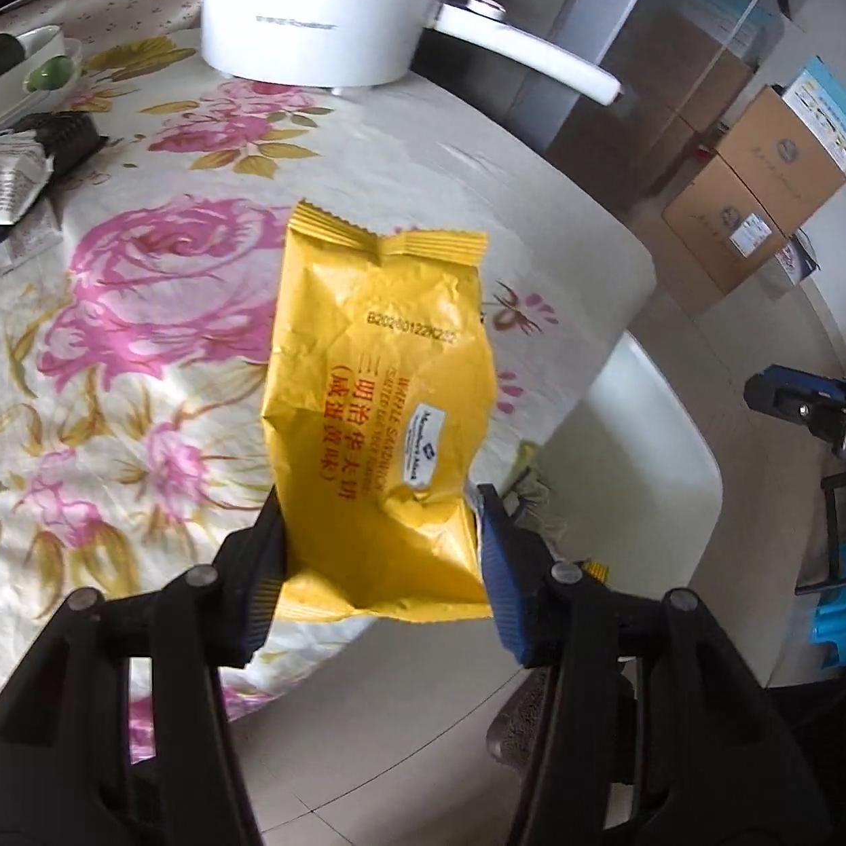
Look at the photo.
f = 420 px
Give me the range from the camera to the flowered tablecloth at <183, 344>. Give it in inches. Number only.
7.0
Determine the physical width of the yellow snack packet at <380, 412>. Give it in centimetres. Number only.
5.7
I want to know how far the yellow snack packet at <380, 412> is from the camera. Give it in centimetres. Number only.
10.0
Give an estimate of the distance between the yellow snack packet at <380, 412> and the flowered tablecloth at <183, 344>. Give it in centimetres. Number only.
12.4
